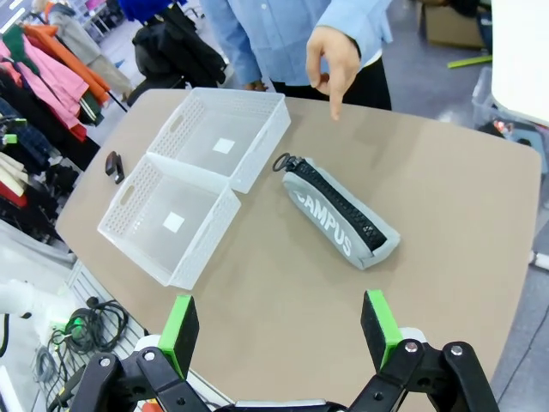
Of the black stapler at (x=114, y=166) and pixel (x=251, y=257), which sits deeper in the scene?
I'd go with the black stapler at (x=114, y=166).

Of pixel (x=277, y=287) and pixel (x=507, y=130), which sits deeper in the scene?
I'd go with pixel (x=507, y=130).

Of pixel (x=167, y=271) and pixel (x=312, y=343), which sits deeper in the scene?
I'd go with pixel (x=167, y=271).

Tell me the distance from the camera to pixel (x=471, y=174). Give it in millimeters.
I'd estimate 451 millimeters.

